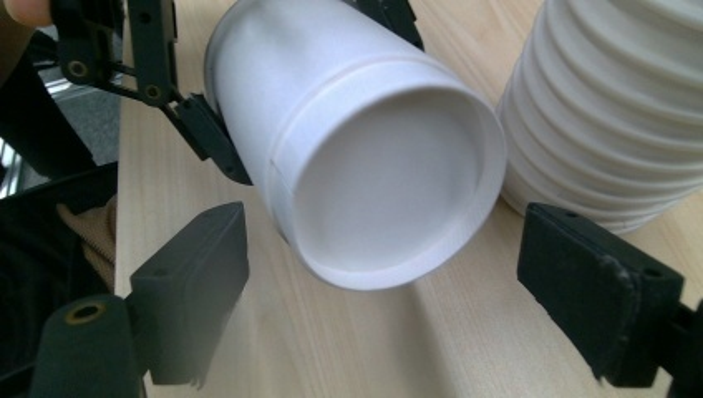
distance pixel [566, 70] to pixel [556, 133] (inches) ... 1
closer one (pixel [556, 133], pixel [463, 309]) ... pixel [556, 133]
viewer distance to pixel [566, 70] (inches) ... 5
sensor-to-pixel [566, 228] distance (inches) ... 3
